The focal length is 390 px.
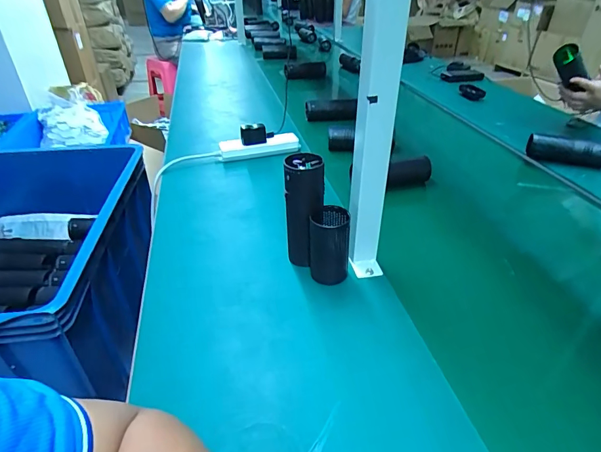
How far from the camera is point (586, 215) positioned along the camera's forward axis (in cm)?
118.7

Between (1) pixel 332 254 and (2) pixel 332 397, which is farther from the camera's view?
(1) pixel 332 254

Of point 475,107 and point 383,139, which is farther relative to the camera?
point 475,107

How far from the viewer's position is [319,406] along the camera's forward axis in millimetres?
406

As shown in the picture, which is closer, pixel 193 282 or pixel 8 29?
pixel 193 282

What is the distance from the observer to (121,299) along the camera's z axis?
781 mm

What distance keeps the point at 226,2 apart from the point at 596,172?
89.43 inches

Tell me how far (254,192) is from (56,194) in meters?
0.540

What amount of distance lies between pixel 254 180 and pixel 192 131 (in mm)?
408

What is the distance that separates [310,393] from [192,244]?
34.5 cm

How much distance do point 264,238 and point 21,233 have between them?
2.307 ft

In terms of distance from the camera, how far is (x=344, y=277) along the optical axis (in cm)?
57.9

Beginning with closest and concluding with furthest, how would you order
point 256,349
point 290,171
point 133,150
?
point 256,349
point 290,171
point 133,150

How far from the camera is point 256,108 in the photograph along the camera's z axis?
1.218 m

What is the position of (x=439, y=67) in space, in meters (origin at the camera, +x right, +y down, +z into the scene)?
(0.563, -0.636, 1.616)

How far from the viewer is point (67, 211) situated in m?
0.990

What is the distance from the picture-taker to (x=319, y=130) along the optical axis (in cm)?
118.9

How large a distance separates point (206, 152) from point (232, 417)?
2.207 feet

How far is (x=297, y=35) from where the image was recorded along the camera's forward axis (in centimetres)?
233.9

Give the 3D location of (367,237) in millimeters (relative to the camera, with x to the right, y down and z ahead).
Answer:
(100, 18, 584)

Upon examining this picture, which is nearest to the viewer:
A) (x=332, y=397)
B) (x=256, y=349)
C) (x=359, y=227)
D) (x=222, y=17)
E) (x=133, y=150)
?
(x=332, y=397)

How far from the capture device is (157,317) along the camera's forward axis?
0.544 metres

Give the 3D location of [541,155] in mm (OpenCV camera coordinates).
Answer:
(563, -163, 916)
